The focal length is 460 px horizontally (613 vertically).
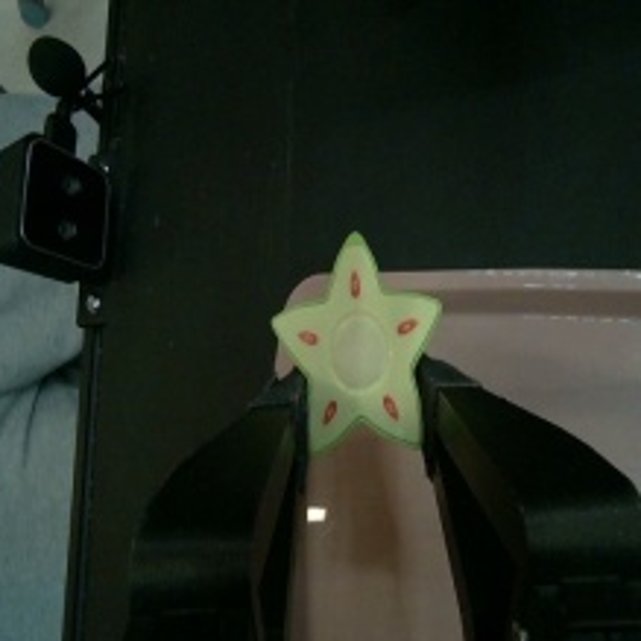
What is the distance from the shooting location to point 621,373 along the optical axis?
17.4 centimetres

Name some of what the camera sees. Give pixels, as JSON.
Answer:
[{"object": "starfruit", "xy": [352, 349]}]

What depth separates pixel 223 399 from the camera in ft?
0.78

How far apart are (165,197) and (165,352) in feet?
0.22

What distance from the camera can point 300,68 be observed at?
24.9cm

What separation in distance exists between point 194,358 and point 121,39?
0.18m

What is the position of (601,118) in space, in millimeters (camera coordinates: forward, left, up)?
(194, -122, 66)

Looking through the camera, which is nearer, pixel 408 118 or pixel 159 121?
pixel 408 118

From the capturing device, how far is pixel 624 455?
169mm

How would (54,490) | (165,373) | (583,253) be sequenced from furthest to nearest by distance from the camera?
(54,490) > (165,373) > (583,253)

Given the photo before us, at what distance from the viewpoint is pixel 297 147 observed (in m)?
0.24

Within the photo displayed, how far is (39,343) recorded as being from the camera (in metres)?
0.39

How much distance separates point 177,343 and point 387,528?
5.24 inches

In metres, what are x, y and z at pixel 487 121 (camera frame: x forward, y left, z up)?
(0.210, -0.077, 0.069)

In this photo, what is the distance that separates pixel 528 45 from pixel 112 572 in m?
0.29

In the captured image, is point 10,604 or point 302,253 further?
point 10,604

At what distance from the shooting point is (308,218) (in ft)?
0.77

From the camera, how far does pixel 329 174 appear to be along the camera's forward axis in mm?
233
